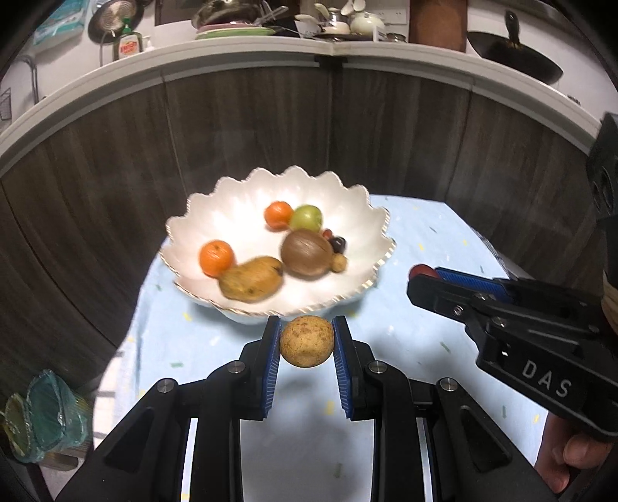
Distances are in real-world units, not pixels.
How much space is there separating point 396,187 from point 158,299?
0.57 metres

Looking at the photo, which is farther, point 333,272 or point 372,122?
point 372,122

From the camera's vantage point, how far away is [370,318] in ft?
0.85

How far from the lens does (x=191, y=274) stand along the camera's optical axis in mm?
254

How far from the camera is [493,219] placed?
39.0 centimetres

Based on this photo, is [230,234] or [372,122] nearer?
[230,234]

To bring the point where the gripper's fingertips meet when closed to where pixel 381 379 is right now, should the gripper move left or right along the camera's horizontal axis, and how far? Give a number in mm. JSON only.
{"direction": "right", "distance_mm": 26}

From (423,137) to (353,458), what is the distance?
1.884 ft

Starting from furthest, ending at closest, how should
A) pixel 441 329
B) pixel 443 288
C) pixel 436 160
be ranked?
1. pixel 436 160
2. pixel 441 329
3. pixel 443 288

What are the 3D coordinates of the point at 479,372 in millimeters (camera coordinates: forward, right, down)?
(195, 196, 124)

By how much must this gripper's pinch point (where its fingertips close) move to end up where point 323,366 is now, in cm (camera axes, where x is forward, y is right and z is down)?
(8.9, 1.7, 6.8)

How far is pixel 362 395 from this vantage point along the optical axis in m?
0.07

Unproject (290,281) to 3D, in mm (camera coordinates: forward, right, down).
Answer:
(287, -19, 23)

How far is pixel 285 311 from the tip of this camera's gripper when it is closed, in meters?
0.13

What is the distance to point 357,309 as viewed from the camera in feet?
0.88

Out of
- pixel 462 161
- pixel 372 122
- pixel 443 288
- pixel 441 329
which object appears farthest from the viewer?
pixel 372 122

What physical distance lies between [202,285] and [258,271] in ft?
0.23

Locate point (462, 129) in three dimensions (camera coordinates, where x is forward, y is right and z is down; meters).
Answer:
(0.351, 0.319, -0.271)

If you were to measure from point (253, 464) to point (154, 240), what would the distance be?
0.49 m

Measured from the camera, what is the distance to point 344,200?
350 mm

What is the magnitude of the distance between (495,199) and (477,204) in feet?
0.16

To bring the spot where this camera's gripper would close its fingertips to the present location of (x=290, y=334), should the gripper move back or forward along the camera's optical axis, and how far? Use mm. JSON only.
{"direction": "back", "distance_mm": 26}

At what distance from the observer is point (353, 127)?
561 mm

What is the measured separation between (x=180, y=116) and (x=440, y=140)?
1.770 ft

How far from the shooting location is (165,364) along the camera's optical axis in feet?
0.68

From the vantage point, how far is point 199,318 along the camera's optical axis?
251mm

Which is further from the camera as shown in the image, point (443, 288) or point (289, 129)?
point (289, 129)
